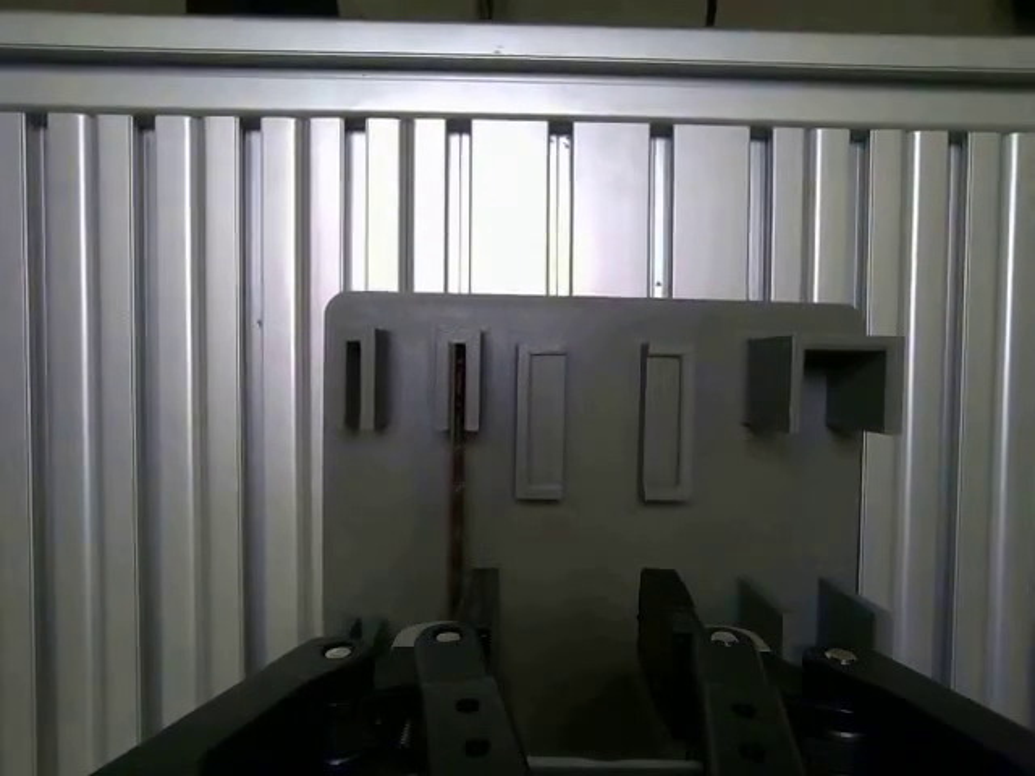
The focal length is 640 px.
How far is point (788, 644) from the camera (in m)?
0.211
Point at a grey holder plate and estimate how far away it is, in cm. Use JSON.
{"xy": [616, 459], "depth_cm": 24.2}
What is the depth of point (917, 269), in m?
0.251
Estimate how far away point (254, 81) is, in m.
0.240
